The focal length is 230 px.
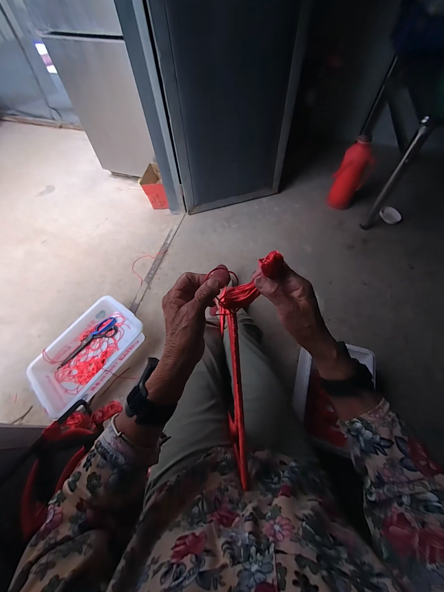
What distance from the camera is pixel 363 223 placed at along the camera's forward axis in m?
1.29

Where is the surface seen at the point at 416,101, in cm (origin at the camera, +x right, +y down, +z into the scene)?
(74.6, -74.8, 88.3)

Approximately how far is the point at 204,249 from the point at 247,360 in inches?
32.40

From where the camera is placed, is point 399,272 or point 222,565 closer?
point 222,565

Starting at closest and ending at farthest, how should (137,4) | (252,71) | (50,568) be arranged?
(50,568), (137,4), (252,71)

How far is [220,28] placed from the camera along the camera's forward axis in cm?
81.5

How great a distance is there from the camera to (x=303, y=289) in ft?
1.01

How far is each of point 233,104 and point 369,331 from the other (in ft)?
3.71

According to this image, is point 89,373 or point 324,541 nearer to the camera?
point 324,541

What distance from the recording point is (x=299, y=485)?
0.34 m

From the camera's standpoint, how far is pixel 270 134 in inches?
45.91

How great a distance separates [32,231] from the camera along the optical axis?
1399 mm

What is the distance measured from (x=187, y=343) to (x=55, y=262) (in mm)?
1328

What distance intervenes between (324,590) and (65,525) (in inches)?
9.61

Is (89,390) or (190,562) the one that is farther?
(89,390)

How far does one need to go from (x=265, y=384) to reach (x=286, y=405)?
5.7 cm

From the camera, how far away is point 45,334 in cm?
103.4

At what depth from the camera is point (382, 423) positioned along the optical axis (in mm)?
276

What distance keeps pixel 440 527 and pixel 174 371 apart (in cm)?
29.9

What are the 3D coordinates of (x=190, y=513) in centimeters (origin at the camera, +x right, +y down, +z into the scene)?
(-4.0, 28.0, 29.7)

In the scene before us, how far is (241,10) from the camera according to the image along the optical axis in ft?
2.61

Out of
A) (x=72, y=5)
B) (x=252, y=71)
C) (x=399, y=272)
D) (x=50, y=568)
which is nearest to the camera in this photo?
(x=50, y=568)

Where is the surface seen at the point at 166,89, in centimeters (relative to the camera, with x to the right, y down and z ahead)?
(-20.8, -78.4, 87.1)
